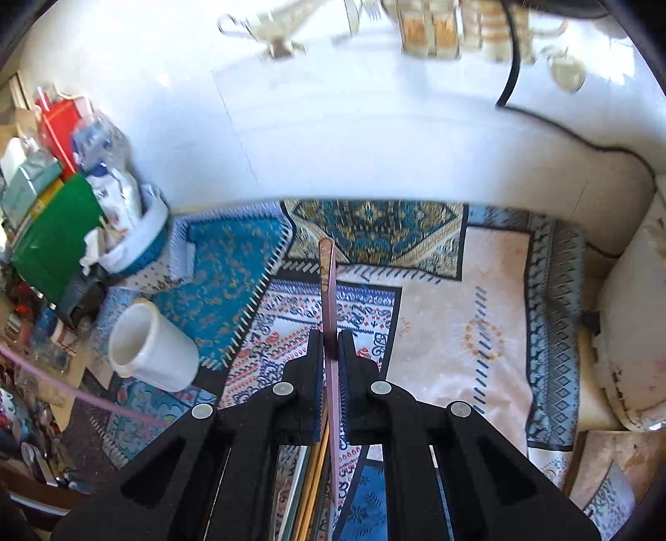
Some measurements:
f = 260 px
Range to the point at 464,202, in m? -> It's 0.267 m away.
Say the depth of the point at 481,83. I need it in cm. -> Somewhere near 15.1 cm.
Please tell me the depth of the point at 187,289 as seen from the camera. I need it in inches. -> It's roughly 14.7 in from the lens.
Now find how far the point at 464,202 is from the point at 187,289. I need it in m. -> About 0.419 m.
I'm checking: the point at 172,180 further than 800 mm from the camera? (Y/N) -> N
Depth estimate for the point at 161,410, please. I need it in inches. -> About 10.0 in.
